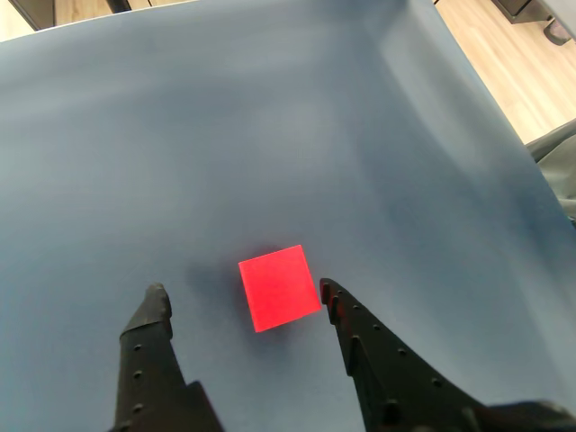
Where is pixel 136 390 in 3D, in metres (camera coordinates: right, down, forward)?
(-0.038, 0.043, 0.079)

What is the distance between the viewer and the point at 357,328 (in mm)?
101

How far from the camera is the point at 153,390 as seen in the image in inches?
3.11

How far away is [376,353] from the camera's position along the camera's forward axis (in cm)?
8.9

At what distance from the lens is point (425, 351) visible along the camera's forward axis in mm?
173

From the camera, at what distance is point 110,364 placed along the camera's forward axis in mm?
162

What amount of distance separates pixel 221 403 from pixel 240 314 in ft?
0.15

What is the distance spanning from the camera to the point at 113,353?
0.16 m

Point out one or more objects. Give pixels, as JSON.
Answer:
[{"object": "red cube", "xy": [278, 288]}]

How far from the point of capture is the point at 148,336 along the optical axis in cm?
10.1

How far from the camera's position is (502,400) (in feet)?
0.56

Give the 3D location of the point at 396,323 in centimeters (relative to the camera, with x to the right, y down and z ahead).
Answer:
(6.1, 5.8, 17.5)
